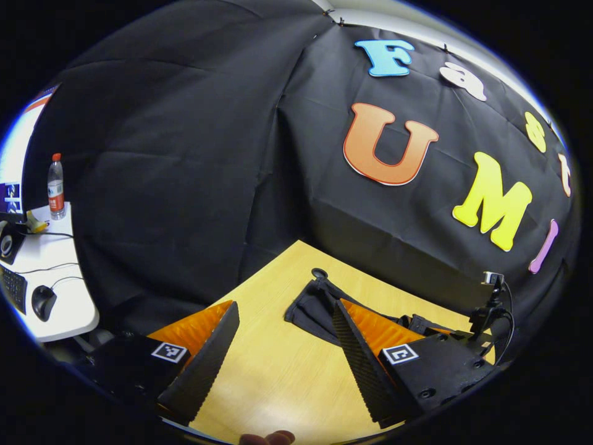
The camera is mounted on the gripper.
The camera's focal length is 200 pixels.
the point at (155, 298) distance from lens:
26.3 in
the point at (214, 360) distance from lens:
3.0 in
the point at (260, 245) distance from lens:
32.9 in
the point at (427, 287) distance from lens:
23.3 in
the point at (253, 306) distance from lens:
14.6 in
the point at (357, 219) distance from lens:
25.2 in
